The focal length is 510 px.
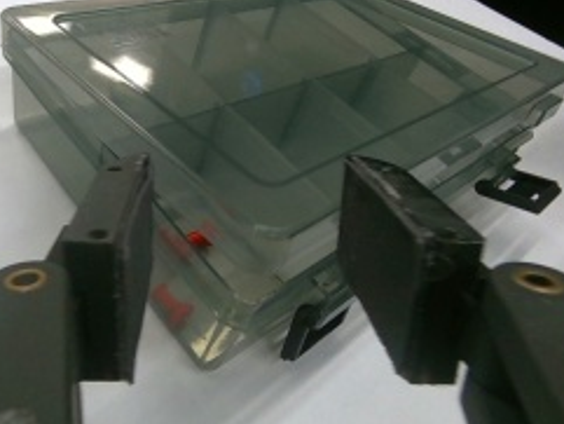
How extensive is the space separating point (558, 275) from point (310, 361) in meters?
0.106

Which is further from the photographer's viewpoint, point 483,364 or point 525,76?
point 525,76

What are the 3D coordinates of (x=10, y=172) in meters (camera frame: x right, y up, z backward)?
(-0.101, 0.015, -0.176)

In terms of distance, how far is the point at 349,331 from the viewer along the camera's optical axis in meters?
0.187

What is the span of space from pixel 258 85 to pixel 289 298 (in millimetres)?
100

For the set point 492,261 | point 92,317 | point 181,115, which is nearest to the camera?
point 92,317

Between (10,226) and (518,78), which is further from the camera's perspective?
(518,78)

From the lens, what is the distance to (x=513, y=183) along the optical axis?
24.0 cm

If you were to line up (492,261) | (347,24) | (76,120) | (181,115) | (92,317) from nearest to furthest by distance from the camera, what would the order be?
(92,317) < (76,120) < (181,115) < (492,261) < (347,24)

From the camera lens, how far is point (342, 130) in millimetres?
205

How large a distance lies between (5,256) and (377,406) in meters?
0.129

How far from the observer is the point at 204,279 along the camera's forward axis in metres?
0.132

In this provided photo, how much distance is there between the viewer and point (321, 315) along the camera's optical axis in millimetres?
155

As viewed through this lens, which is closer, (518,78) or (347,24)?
(518,78)

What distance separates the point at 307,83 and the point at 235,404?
0.421 ft

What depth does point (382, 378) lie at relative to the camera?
0.585 feet

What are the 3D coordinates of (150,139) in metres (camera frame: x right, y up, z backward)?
(-0.035, 0.019, -0.131)

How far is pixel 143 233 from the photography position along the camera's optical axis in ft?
0.295

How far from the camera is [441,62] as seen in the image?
270 mm

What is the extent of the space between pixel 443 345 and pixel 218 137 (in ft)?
0.362

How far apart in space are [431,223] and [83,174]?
12.2 cm

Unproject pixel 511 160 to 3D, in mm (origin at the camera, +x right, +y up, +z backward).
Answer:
(100, 23, -243)

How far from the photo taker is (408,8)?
27.9cm
